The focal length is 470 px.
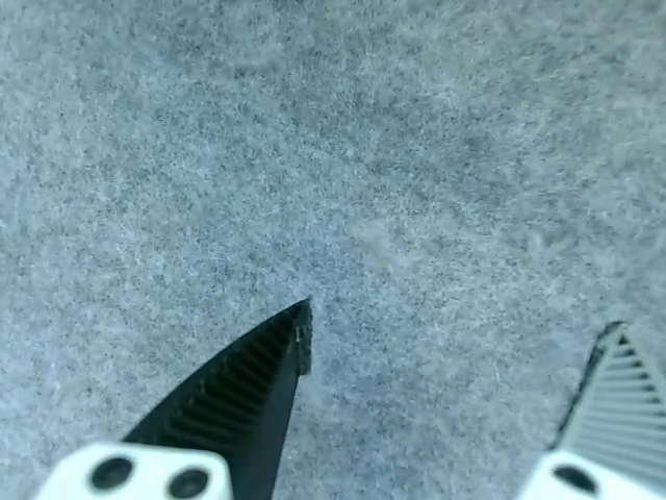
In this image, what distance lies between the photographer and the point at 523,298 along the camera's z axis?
159mm

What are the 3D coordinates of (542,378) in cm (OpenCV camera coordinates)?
(7.2, 4.3, 16.0)

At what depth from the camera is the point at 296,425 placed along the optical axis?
0.177 meters

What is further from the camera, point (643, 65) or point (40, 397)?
point (40, 397)

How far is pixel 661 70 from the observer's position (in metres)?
0.143

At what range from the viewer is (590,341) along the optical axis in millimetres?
158

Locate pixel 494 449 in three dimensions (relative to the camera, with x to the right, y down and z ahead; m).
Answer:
(0.057, 0.069, 0.165)

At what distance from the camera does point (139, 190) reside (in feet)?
0.583

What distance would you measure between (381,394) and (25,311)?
146 mm

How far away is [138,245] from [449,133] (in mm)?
120

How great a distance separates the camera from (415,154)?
0.159m

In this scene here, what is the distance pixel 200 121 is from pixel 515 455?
0.533 feet

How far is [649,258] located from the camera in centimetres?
15.3

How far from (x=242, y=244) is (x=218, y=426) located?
93mm

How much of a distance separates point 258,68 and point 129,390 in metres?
0.132

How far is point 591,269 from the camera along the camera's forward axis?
0.513ft

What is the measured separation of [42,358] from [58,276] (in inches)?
1.36

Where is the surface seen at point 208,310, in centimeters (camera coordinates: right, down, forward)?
(-4.6, 2.2, 17.8)

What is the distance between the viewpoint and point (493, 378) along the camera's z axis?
0.163 metres
